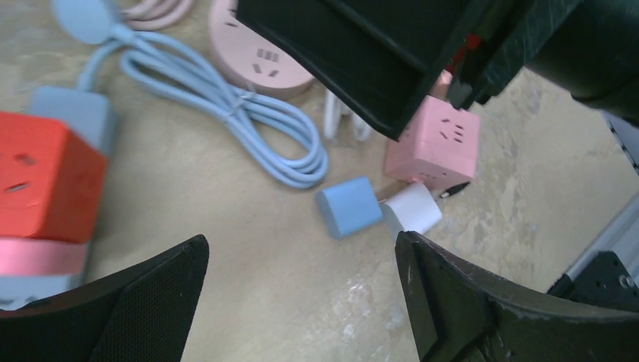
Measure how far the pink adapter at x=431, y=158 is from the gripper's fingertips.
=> Approximately 15.1 centimeters.
